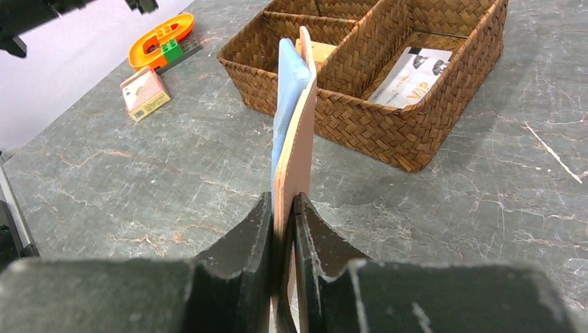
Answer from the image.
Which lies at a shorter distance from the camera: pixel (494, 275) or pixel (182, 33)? pixel (494, 275)
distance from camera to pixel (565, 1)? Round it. 36cm
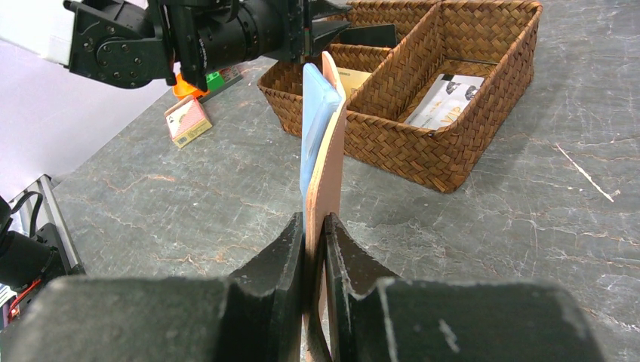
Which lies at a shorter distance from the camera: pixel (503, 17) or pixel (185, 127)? pixel (503, 17)
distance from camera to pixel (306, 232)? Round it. 11cm
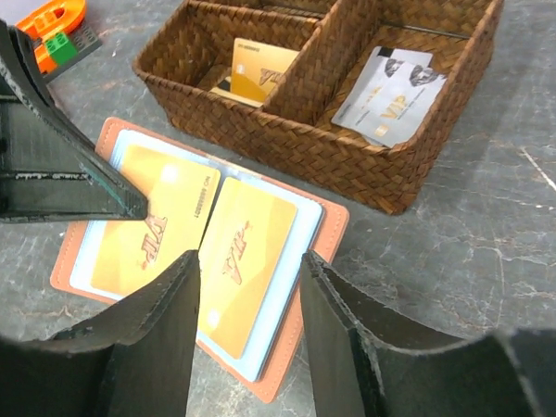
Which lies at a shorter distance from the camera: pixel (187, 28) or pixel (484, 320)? pixel (484, 320)
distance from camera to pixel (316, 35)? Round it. 31cm
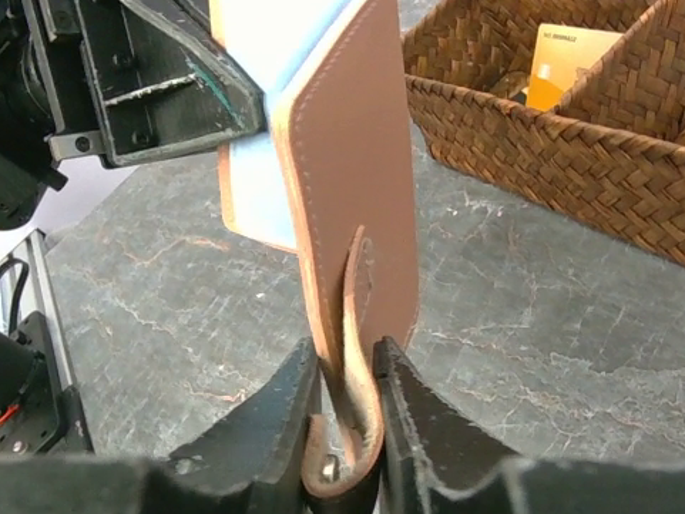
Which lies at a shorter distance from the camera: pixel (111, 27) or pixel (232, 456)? pixel (232, 456)
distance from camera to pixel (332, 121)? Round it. 12cm
